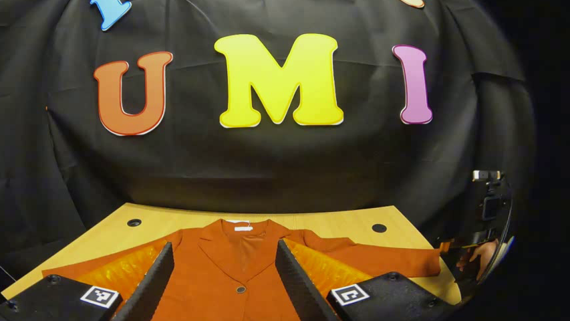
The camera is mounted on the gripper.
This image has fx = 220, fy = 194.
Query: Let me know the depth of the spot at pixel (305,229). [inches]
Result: Approx. 24.4 in
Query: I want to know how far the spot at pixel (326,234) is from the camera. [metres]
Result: Approx. 0.595 m
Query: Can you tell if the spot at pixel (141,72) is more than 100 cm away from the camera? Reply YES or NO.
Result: NO
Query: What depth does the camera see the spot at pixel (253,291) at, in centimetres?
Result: Approx. 36.9 cm
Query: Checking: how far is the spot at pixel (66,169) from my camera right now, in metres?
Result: Approx. 0.517 m
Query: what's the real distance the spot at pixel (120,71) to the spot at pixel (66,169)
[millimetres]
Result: Approx. 519 mm
